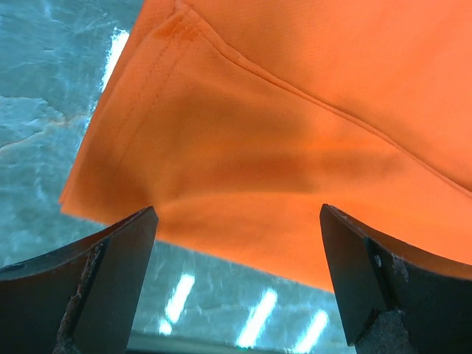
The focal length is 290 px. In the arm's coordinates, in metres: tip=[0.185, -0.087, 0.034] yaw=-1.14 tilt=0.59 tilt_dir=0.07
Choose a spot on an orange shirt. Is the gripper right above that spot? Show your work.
Orange shirt: pixel (248, 113)
Going straight down, the gripper lands at: (230, 202)
Offset right in the picture ≈ 0.010 m
Offset up in the picture ≈ 0.049 m
Picture right, in the arm's axes = (cos(yaw), sin(yaw)) = (cos(-1.14), sin(-1.14)) = (0.418, -0.909)
Picture up, in the arm's axes = (-sin(yaw), cos(yaw)) = (0.909, 0.418)
Move = offset right * picture right + offset up * picture up = 0.010 * (0.418, -0.909) + 0.049 * (0.909, 0.418) = (0.049, 0.011) m
Goal = tip + move = (0.185, -0.087) + (0.049, 0.011) = (0.234, -0.076) m
Length of the move = sqrt(0.049^2 + 0.011^2) = 0.050 m
Lined up (within 0.02 m)? 0.050 >= 0.02, so no
